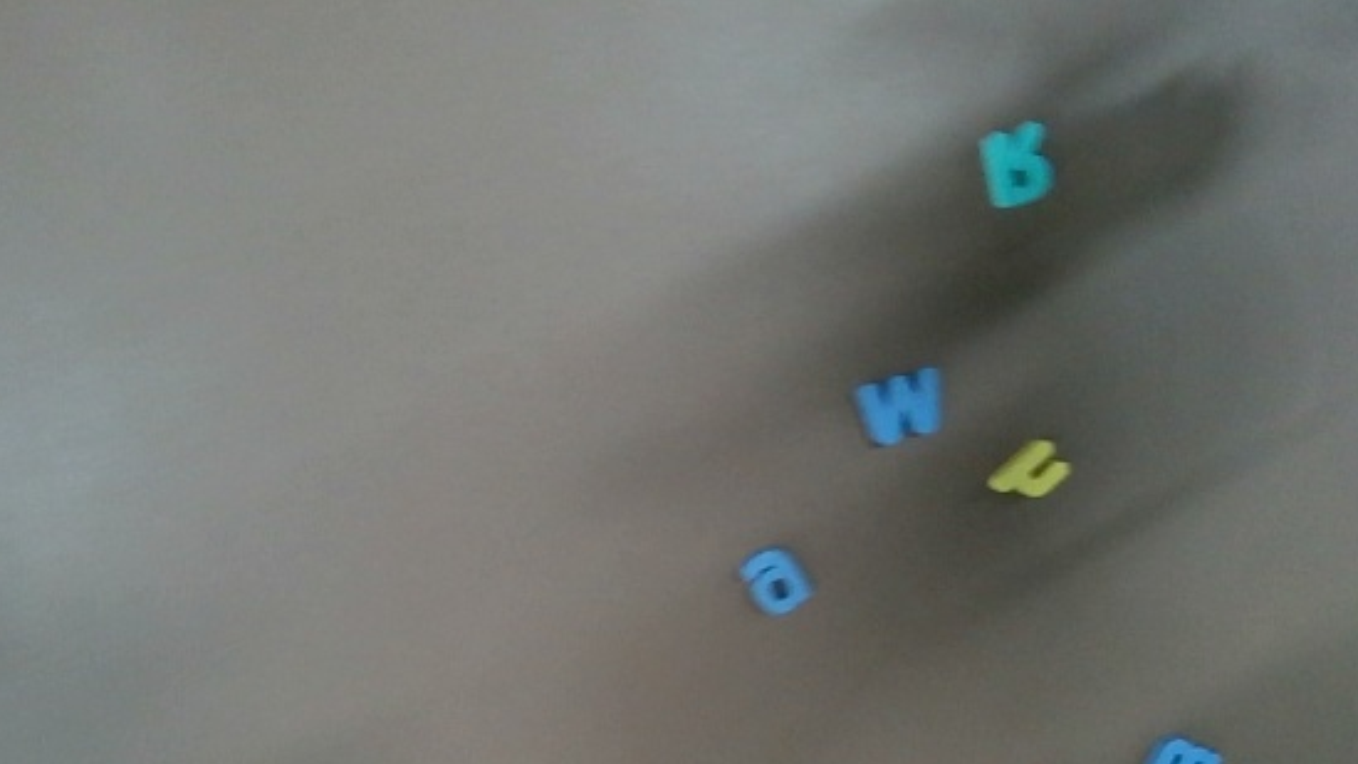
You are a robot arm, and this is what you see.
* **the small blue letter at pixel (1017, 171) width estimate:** 2.8cm
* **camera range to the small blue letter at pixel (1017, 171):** 44.9cm
